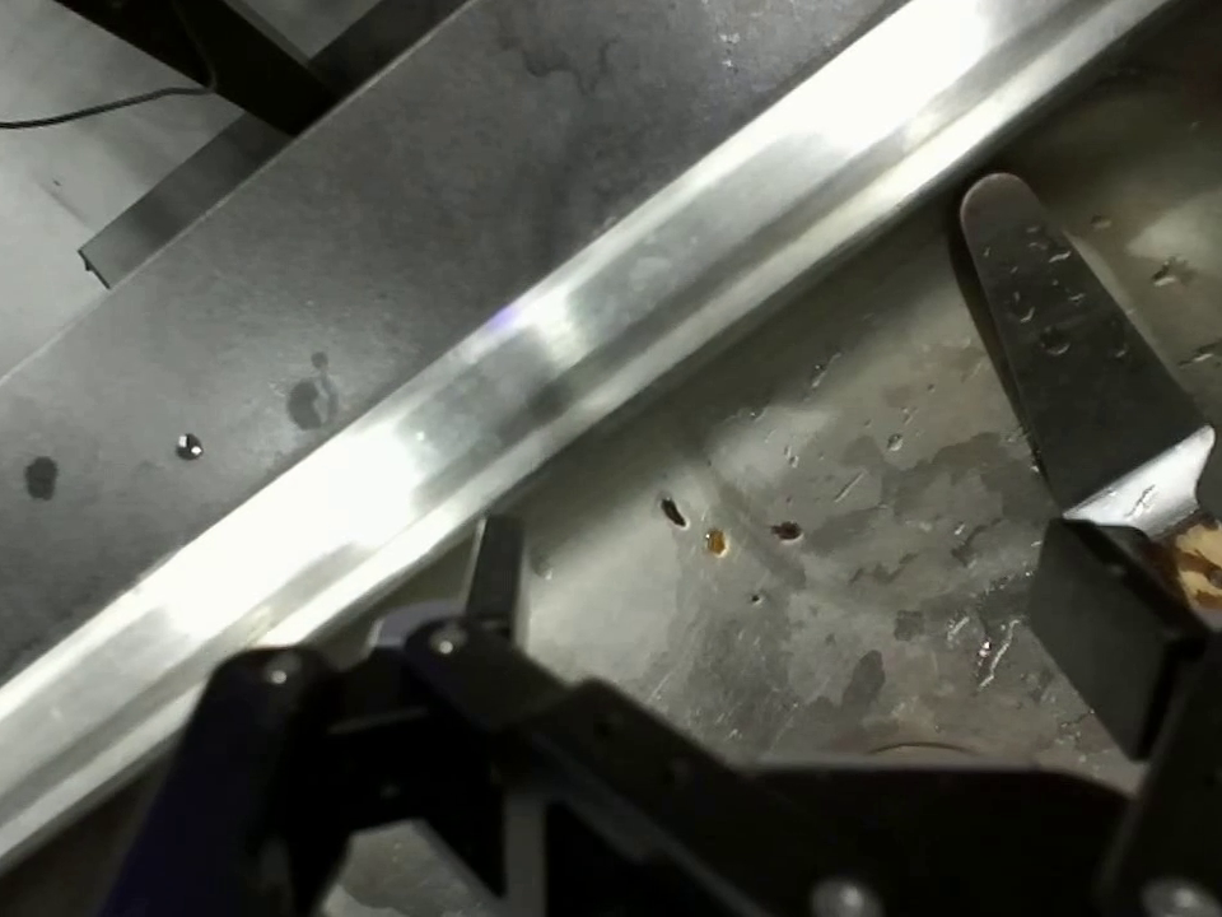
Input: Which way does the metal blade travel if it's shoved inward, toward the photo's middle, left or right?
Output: Left.
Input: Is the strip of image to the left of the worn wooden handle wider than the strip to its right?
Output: Yes.
